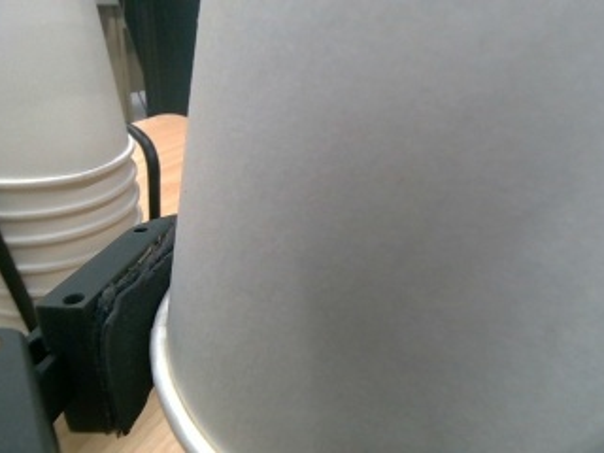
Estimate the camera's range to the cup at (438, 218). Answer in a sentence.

The cup at (438, 218) sits about 4.8cm away.

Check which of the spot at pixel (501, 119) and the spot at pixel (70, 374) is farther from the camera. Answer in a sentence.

That's the spot at pixel (70, 374).

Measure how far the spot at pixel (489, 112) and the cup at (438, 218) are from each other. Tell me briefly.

1.3cm or so.

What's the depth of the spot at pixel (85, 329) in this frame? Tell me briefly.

6.6cm.

